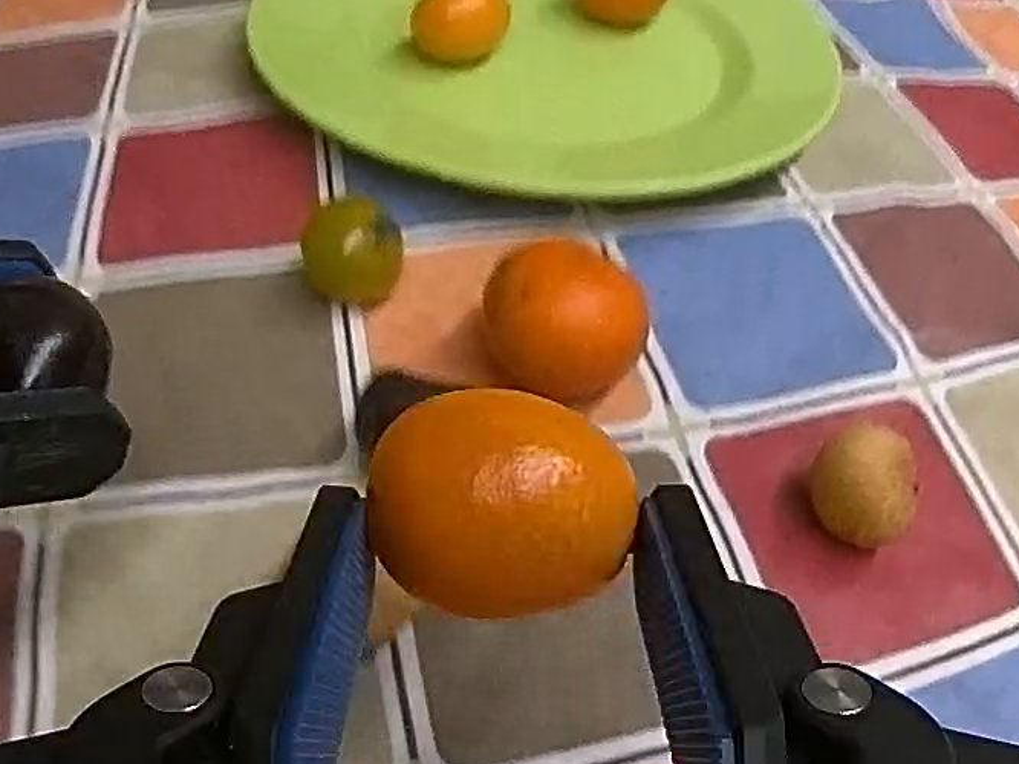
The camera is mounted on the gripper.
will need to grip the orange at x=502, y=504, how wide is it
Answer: I'd put it at 3.4 centimeters.
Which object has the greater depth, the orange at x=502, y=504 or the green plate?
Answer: I think the green plate.
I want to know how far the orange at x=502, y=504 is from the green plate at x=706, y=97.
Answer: About 24.8 centimeters.
